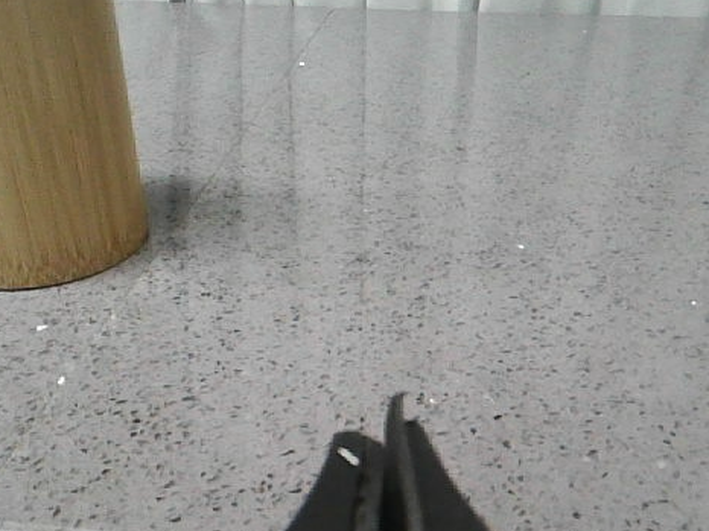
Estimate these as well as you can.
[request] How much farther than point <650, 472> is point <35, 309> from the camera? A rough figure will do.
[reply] 7 cm
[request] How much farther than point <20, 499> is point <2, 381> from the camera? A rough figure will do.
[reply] 4 cm
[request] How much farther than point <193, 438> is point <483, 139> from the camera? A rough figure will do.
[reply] 21 cm
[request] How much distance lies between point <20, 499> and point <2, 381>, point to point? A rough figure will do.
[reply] 5 cm
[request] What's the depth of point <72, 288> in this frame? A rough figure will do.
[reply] 28 cm
